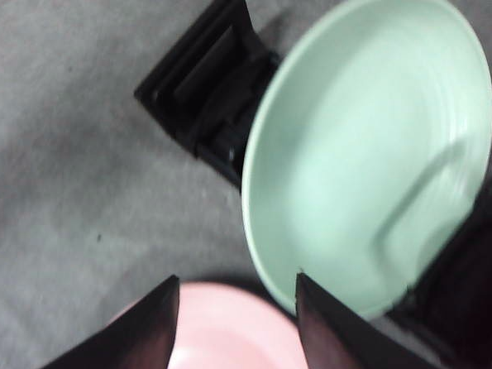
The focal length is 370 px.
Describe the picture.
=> A pale green dish leans at an angle beside a black holder on a grey surface, with a pink dish partly visible at the bottom and dark gripper fingers at the edge.
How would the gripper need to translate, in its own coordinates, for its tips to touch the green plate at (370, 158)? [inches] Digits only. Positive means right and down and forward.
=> 3.6, -0.2, 5.7
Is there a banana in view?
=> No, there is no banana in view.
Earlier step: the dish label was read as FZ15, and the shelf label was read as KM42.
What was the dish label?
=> It was FZ15.
